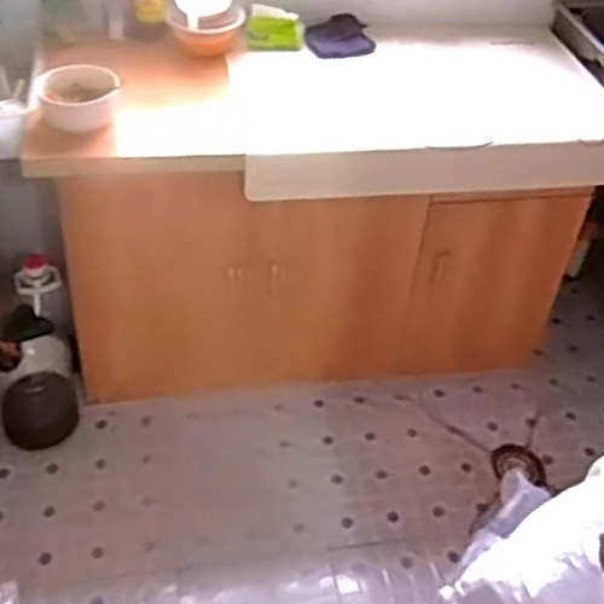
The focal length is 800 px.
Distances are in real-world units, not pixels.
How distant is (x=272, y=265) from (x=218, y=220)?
6.94 inches

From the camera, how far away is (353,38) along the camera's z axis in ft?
5.608

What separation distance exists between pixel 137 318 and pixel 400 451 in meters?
0.649

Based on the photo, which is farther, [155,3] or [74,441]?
[74,441]

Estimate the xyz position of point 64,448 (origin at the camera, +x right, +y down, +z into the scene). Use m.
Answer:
(-0.511, 0.302, 1.788)

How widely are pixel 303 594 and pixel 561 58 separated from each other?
1.265 m

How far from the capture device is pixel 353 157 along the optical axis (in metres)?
1.512

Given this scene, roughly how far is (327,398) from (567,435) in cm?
55.8

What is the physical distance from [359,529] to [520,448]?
1.381 ft

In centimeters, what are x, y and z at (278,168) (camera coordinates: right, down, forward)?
(-4.5, -25.4, 147.9)

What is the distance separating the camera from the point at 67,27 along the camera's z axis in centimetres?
164.3

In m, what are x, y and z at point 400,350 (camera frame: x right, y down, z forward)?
(0.226, 0.102, 1.908)

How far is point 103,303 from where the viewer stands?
1.685 metres

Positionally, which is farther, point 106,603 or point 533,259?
point 533,259

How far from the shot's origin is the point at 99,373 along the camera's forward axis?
5.972ft

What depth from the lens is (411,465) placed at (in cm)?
184.0

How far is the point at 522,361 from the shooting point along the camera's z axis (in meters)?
2.063

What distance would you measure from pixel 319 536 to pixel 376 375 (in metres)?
0.431

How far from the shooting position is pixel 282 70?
169.0 centimetres

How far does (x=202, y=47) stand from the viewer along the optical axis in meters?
1.636
